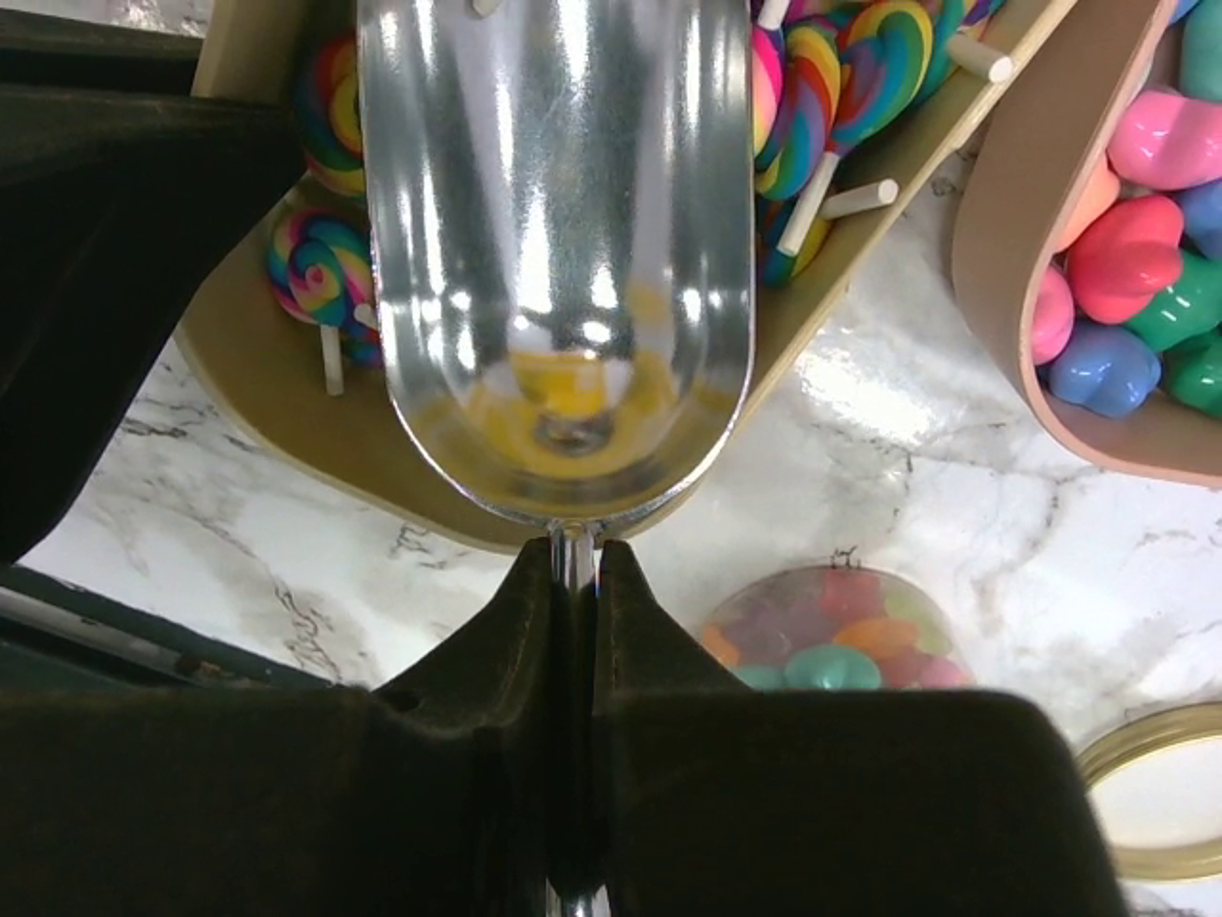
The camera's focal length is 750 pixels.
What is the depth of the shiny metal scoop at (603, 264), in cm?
11.1
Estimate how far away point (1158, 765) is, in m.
0.252
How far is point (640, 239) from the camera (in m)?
0.111
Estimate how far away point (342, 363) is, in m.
0.154
